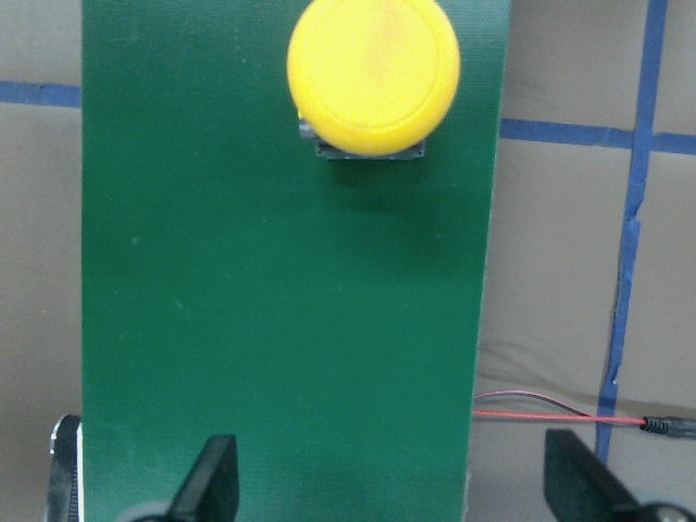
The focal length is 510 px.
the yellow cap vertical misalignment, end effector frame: up: 109mm
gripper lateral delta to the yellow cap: left: 6mm
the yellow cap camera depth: 122mm
